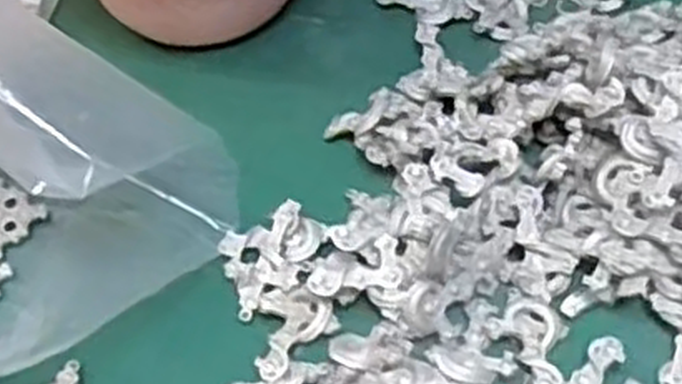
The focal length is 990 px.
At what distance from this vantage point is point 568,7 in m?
0.52

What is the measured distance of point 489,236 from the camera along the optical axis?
42.0cm

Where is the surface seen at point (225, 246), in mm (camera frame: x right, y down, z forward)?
(-51, 24, 435)

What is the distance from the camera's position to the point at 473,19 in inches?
20.23

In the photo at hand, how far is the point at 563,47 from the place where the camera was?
1.480 feet

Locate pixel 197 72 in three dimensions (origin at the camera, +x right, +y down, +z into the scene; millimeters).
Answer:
(-78, -65, 532)

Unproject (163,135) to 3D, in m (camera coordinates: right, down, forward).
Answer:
(-0.082, -0.026, 0.456)

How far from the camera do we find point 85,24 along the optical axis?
21.70 inches

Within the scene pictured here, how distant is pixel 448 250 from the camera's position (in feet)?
1.33

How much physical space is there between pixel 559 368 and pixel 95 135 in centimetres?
22.6

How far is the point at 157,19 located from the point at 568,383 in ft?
0.89

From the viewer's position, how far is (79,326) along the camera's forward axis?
1.231 ft

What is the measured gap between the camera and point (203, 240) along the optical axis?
437 millimetres

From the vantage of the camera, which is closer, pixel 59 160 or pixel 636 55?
pixel 59 160

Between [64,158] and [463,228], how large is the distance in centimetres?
16.1

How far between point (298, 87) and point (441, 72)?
0.259 feet

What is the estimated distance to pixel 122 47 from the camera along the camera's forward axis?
0.54m

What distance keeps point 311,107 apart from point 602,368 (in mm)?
198

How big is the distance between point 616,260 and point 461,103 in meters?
0.11

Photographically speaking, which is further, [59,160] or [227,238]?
[227,238]
